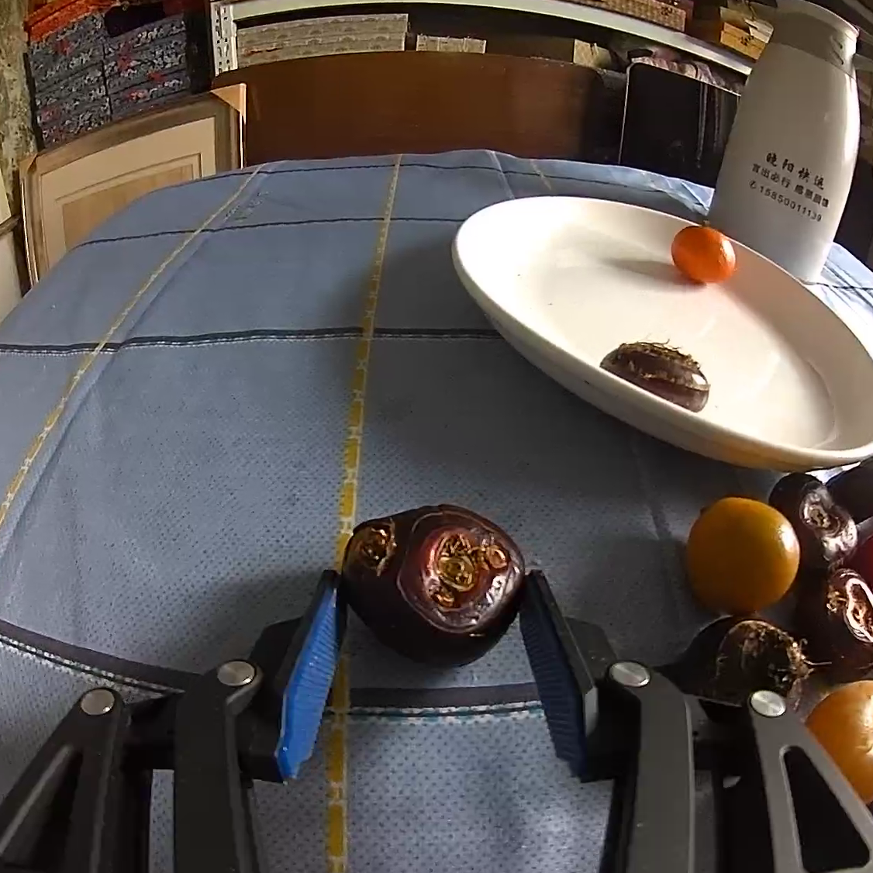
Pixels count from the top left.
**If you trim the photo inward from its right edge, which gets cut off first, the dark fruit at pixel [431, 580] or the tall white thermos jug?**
the tall white thermos jug

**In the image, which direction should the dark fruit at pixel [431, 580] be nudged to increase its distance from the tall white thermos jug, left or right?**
left

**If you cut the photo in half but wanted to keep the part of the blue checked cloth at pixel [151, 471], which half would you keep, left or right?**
left

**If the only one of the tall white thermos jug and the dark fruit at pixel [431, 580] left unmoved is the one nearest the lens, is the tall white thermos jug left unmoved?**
no

